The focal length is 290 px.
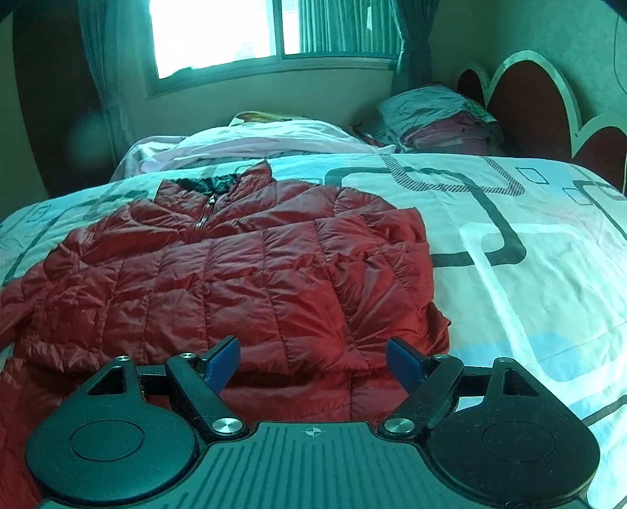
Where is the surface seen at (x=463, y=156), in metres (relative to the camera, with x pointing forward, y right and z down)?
(0.537, 0.312, -0.246)

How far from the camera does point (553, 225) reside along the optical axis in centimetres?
34.8

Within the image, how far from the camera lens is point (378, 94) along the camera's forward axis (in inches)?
59.67

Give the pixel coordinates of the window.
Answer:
(219, 35)

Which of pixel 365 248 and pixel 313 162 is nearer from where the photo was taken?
pixel 365 248

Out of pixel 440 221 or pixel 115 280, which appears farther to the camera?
pixel 440 221

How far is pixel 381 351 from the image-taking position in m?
0.21

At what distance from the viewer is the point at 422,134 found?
110.2cm

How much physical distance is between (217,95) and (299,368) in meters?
1.74

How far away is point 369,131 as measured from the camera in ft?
4.68

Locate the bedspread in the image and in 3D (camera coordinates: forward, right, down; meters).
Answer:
(510,235), at (0.333, 0.260, -0.049)

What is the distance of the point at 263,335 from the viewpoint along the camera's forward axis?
0.21 metres

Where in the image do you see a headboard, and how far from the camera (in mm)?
[528,101], 883 mm

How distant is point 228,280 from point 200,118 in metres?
1.65

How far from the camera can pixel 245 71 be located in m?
1.37

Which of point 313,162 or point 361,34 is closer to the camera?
point 313,162

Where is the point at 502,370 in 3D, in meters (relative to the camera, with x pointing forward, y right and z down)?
(0.075, 0.058, 0.032)

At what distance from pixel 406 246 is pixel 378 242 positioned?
0.096ft

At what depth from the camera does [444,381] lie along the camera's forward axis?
76 mm

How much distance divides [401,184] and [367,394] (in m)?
0.35
